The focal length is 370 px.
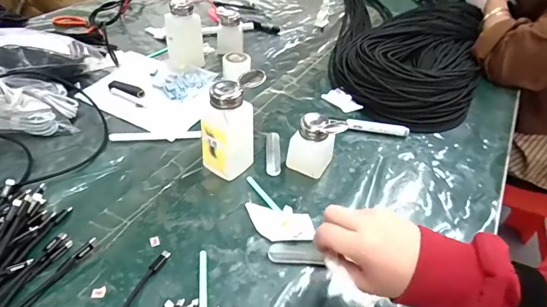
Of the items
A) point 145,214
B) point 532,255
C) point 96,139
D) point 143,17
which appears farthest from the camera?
point 532,255

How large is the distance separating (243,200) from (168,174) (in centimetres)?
11.2

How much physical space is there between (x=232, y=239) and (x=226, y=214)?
1.58 inches

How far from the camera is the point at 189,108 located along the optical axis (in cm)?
60.9

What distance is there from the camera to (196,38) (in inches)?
27.20

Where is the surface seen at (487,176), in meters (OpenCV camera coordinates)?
(0.306, 0.032, 0.529)

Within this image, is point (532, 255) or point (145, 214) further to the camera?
point (532, 255)

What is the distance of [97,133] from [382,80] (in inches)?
18.34

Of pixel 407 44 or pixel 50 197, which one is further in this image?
pixel 407 44

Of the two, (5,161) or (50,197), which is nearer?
(50,197)

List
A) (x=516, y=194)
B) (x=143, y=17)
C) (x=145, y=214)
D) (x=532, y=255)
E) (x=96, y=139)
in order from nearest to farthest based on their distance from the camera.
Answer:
(x=145, y=214) → (x=96, y=139) → (x=143, y=17) → (x=516, y=194) → (x=532, y=255)

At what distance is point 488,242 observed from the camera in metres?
0.305

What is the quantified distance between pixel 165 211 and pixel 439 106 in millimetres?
468

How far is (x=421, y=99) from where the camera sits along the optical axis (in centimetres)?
60.9

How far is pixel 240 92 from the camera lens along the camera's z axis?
442 mm

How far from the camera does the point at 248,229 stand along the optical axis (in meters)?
0.438

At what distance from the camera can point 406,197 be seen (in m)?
0.498

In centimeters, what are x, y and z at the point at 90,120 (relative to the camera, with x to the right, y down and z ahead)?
(-28.7, -5.3, 58.1)

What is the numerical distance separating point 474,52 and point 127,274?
0.758 meters

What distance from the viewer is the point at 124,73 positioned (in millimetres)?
681

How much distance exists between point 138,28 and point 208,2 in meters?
0.201

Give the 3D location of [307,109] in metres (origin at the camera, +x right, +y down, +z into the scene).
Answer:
(0.059, -0.076, 0.642)

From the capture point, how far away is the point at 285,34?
2.880 feet
